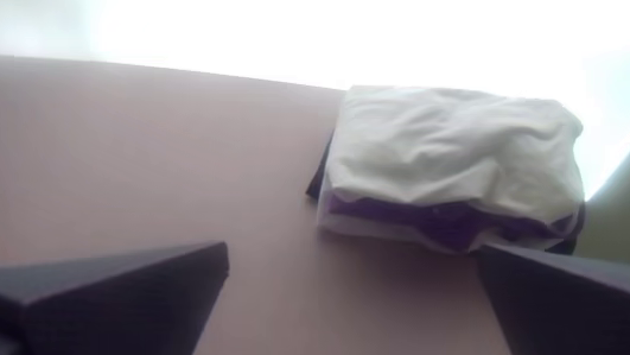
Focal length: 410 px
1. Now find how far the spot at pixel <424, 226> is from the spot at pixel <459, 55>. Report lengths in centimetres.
Around 37.3cm.
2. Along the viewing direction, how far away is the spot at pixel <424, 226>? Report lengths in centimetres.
About 43.9cm.
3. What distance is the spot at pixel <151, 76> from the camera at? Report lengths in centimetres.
It's about 65.8cm away.
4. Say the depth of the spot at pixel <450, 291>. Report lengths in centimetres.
Around 44.2cm.
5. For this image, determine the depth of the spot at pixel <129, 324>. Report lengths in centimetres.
Approximately 6.6cm.
